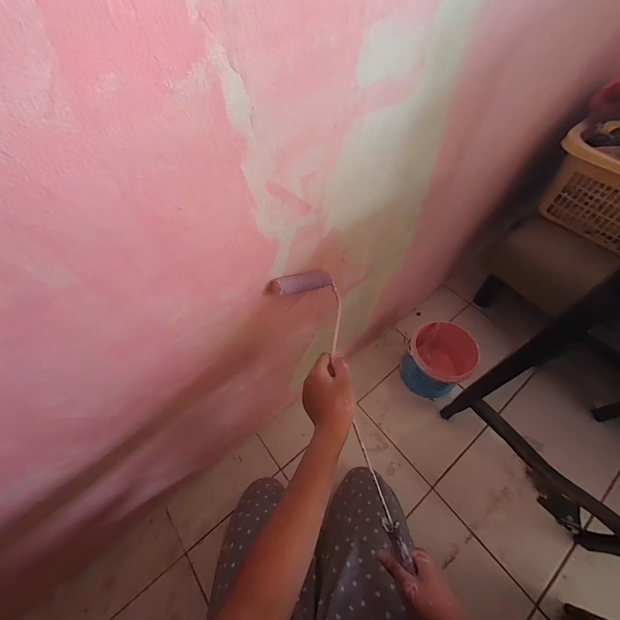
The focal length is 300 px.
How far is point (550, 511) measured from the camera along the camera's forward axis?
80.8 centimetres

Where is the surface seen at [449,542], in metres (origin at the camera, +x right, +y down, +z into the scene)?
(0.366, 0.610, 0.777)

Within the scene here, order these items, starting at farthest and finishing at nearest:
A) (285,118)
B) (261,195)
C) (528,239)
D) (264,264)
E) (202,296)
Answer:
(528,239) → (264,264) → (202,296) → (261,195) → (285,118)

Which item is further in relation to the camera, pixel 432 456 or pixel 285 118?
pixel 432 456

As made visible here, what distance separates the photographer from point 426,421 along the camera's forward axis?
36.98 inches

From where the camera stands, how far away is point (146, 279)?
0.994ft

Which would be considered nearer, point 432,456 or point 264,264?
point 264,264

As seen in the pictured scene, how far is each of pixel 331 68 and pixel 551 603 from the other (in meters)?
1.17

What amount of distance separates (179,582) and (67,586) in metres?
0.27

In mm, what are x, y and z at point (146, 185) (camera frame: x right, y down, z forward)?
(-137, -103, 247)

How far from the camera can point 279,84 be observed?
263 mm

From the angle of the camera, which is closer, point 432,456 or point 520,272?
point 432,456

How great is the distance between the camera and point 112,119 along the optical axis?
204 millimetres

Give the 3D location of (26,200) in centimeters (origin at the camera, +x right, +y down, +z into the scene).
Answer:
(-19.6, -7.6, 20.4)

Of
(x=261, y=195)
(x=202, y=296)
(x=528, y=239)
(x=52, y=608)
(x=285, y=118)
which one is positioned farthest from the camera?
(x=528, y=239)

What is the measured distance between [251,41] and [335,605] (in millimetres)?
735

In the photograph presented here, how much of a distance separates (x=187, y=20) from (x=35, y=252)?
7.87 inches

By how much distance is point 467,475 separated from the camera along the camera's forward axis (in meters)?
0.85

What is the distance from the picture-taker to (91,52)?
17.9 cm

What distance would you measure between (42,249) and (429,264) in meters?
1.01

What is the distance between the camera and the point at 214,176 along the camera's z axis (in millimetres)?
281

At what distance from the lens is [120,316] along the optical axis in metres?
0.31

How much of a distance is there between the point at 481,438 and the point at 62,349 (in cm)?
103.0
